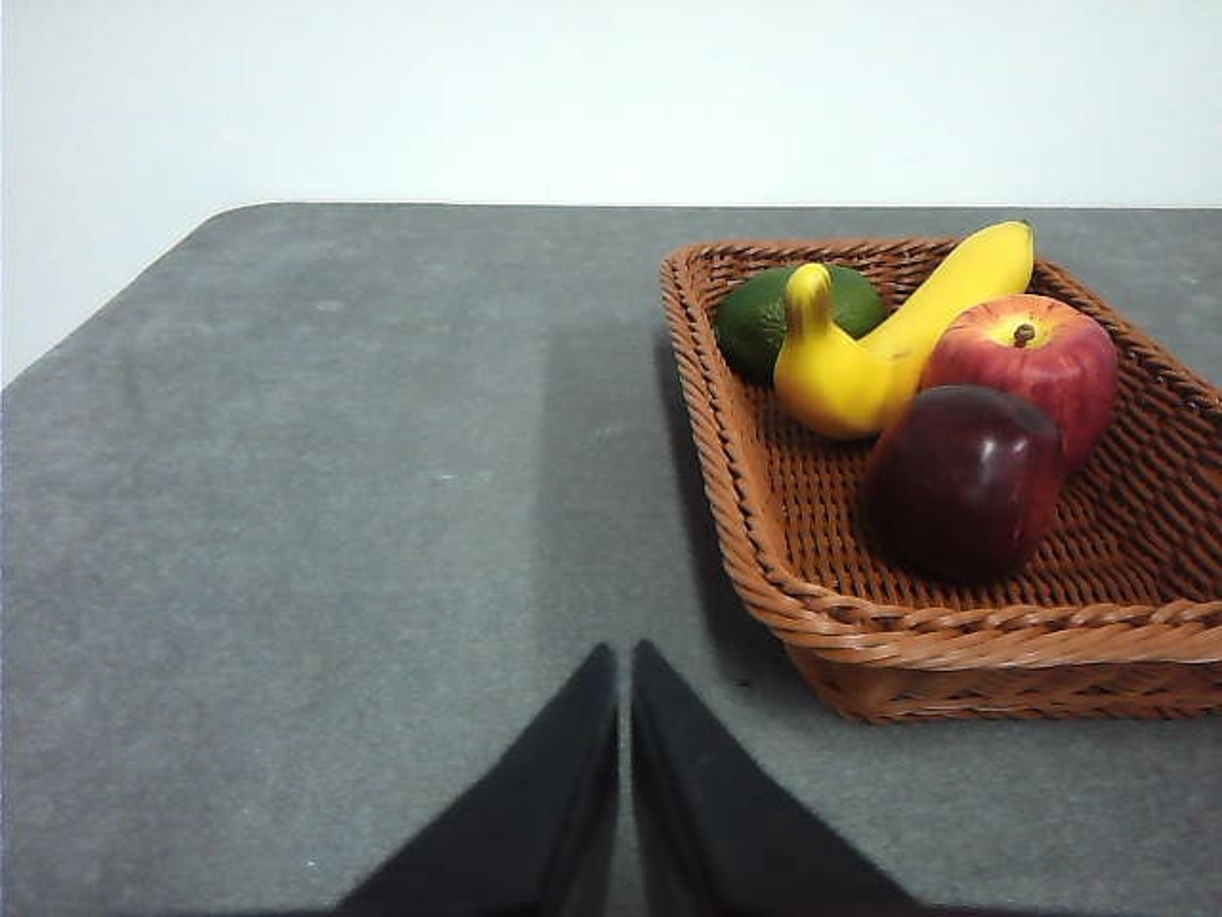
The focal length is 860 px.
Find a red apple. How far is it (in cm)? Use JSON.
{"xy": [1022, 365], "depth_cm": 31.3}
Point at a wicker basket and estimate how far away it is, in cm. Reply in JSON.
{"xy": [764, 554], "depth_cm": 23.1}
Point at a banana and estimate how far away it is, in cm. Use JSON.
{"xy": [888, 344], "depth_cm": 36.0}
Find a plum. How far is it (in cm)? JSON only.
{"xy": [965, 480], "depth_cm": 27.8}
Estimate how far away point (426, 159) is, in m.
0.677
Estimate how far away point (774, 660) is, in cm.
28.4
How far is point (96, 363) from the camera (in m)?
0.452
